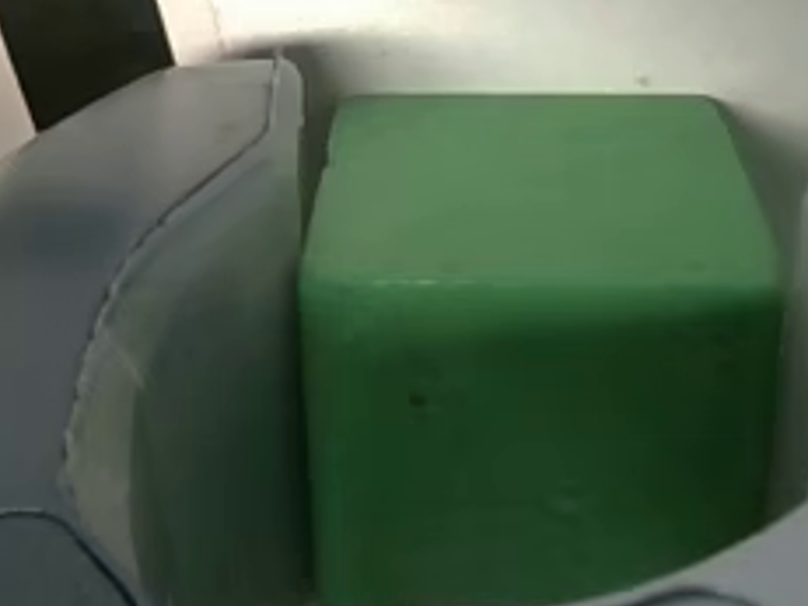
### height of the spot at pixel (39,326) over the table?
~6.4 centimetres

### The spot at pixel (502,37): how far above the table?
~0.0 centimetres

